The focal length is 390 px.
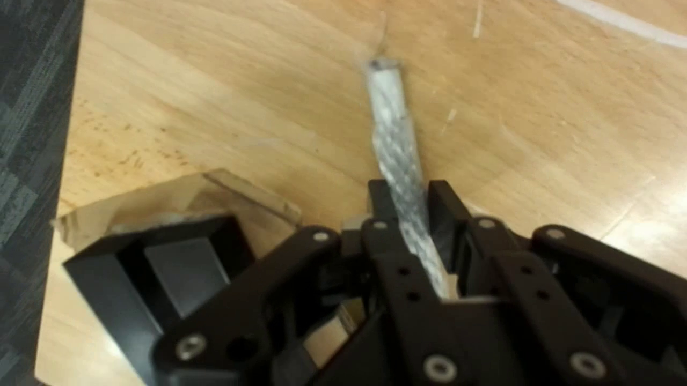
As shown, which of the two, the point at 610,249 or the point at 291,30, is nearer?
the point at 610,249

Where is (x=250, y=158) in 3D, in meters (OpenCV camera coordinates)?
(-0.044, -0.017, 0.184)

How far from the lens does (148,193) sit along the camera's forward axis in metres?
0.14

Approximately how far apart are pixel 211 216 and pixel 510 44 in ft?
0.41

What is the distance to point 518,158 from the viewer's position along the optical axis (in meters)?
0.16

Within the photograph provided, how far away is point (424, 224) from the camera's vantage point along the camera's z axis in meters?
0.17

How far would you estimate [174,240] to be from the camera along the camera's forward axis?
13.3 centimetres

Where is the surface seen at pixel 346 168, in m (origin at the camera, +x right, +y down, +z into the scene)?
(0.001, -0.012, 0.177)

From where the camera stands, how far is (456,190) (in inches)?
6.71

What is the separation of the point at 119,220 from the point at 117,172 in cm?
6.6

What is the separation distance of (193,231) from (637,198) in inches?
6.69

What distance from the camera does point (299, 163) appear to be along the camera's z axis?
7.11 inches

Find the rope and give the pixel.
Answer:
[394,129]

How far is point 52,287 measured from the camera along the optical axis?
25.8 cm

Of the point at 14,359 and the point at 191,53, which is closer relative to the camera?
the point at 191,53

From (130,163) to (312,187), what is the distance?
0.10 metres

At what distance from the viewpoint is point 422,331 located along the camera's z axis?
0.07 m

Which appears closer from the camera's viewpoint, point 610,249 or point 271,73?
point 610,249
